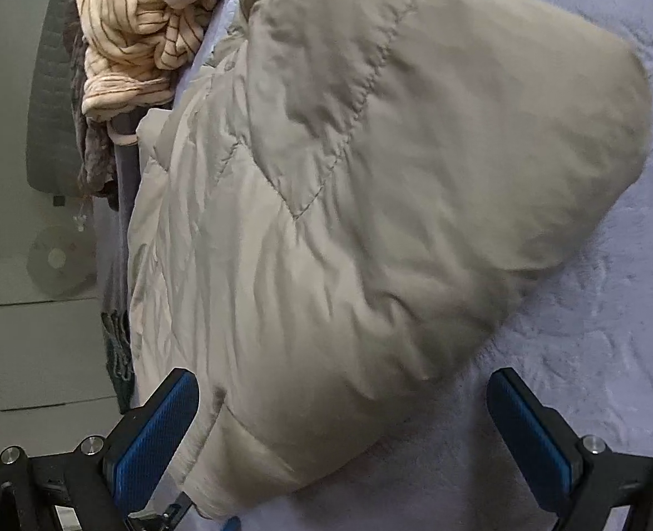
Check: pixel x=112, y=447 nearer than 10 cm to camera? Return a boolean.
true
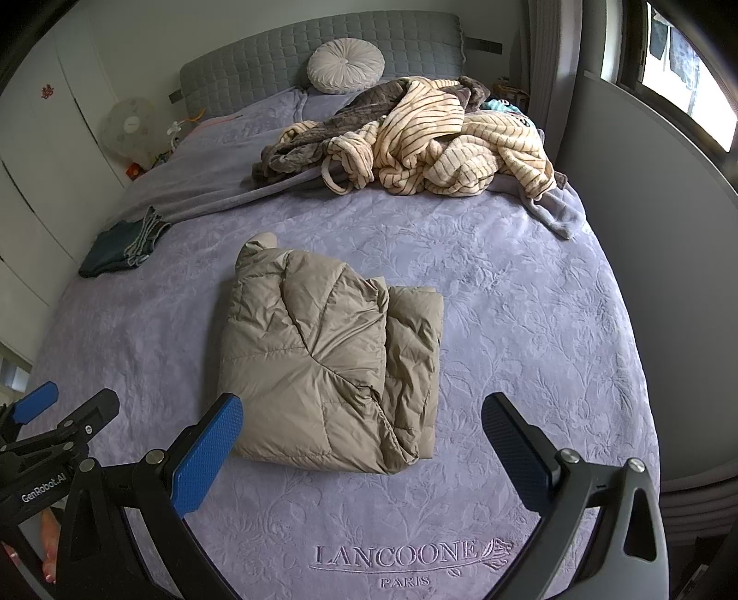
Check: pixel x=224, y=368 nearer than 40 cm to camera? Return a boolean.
true
